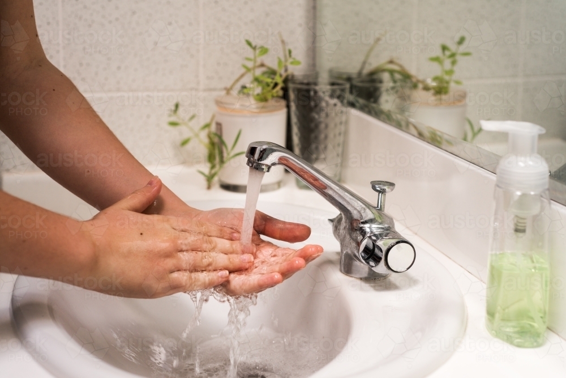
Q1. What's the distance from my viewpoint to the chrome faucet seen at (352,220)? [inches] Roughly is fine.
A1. around 30 inches

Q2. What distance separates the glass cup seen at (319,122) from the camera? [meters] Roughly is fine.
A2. around 1.00 meters

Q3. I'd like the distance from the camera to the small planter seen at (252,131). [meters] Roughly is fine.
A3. around 0.99 meters

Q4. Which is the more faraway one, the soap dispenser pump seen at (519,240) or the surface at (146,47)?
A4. the surface at (146,47)

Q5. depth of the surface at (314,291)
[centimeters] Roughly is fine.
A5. around 81 centimeters

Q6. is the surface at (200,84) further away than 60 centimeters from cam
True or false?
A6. true

